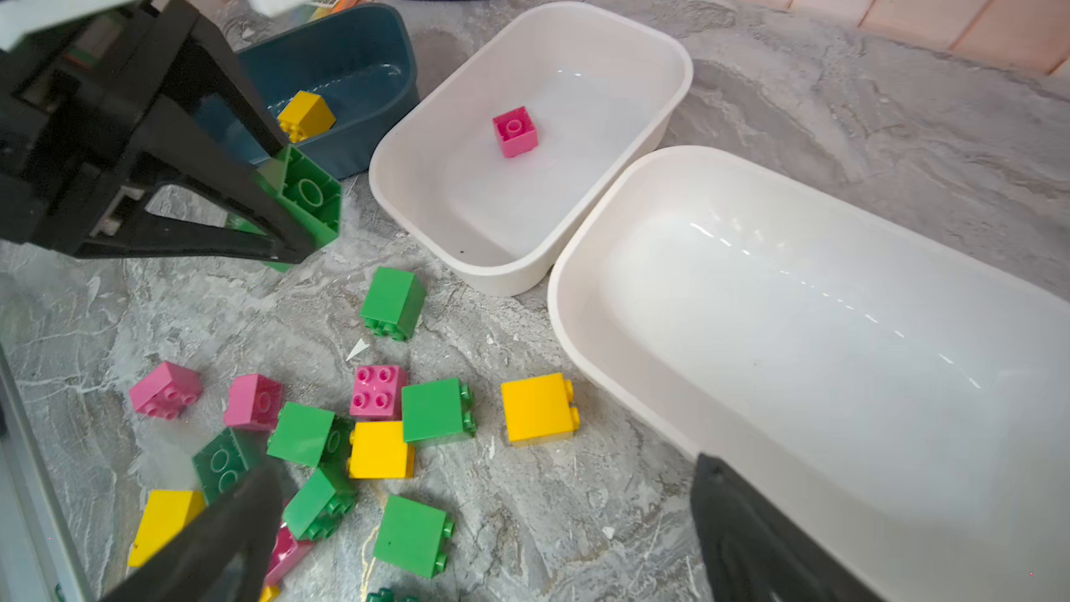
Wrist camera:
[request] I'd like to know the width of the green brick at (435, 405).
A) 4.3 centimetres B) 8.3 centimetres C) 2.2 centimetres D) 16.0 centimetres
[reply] A
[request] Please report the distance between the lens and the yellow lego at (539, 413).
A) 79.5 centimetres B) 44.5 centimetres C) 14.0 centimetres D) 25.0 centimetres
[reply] D
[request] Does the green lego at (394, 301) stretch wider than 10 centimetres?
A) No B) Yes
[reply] A
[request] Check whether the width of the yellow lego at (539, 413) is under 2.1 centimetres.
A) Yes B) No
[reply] B
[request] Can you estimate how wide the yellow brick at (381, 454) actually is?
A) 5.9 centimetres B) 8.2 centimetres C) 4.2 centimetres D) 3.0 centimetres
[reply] C
